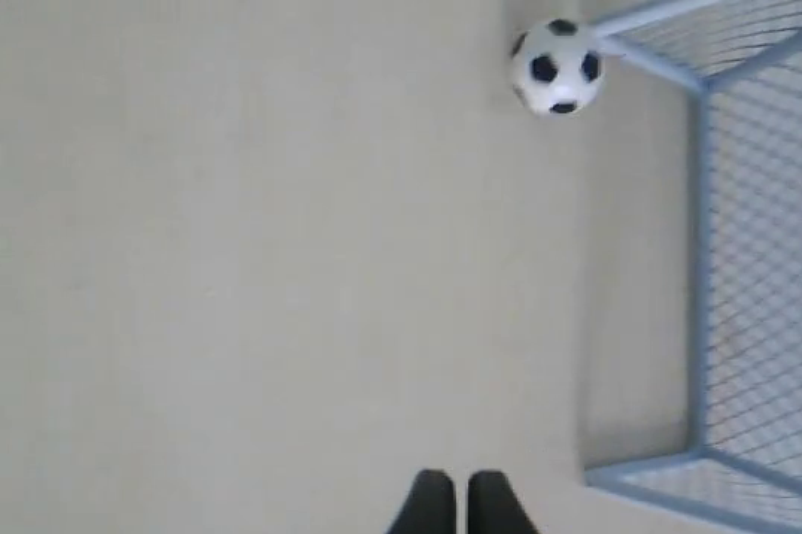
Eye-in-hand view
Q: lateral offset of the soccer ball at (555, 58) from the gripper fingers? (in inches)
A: Right 1.4 in.
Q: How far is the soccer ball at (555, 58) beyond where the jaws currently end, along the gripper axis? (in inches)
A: 8.2 in.
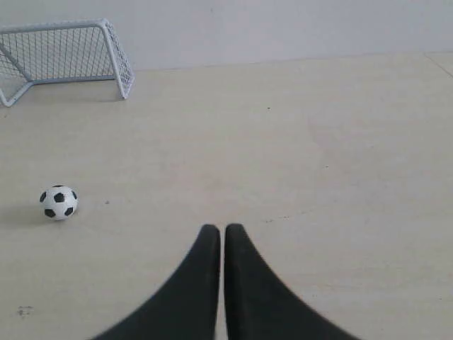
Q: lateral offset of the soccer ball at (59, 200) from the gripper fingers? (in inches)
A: Left 6.4 in.
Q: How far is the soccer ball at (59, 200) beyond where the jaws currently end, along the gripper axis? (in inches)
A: 8.3 in.
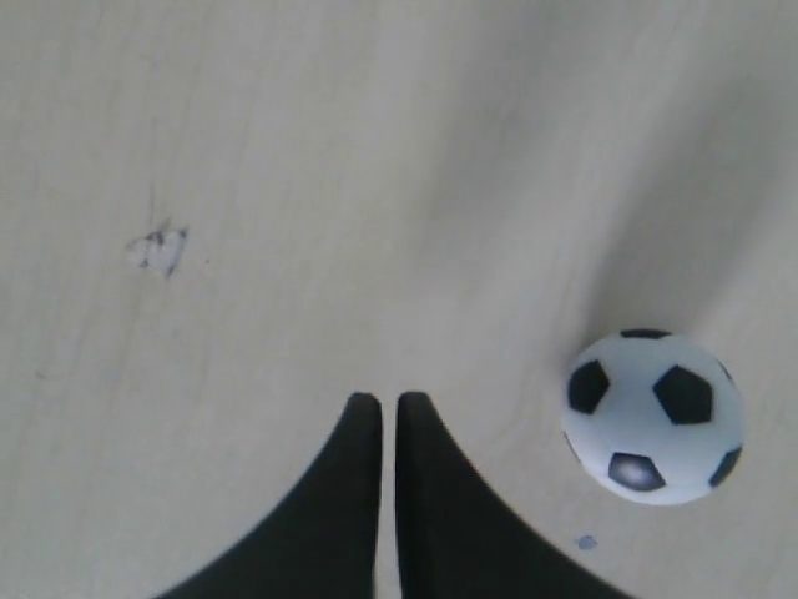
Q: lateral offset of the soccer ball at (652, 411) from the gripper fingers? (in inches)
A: Right 1.9 in.
